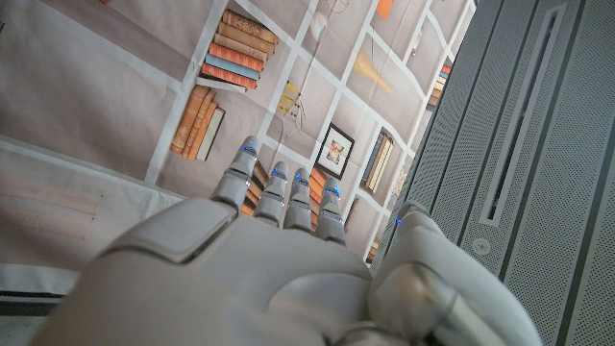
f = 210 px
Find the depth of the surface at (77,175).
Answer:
Approx. 34.6cm.
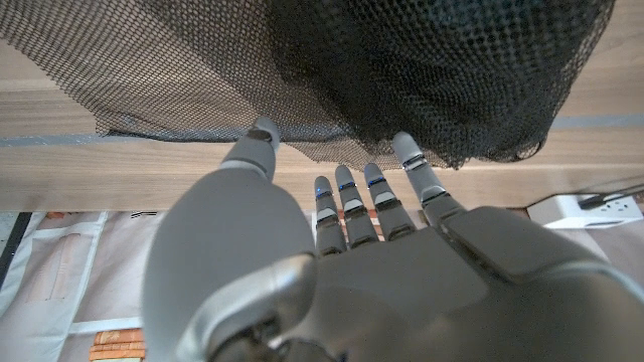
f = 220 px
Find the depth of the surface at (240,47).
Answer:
Approx. 18.4cm.
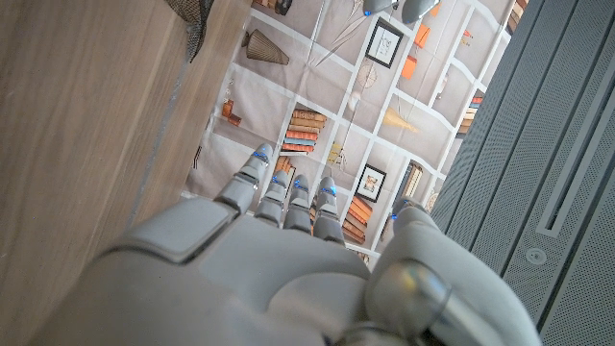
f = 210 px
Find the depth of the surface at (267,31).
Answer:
Approx. 61.7cm.
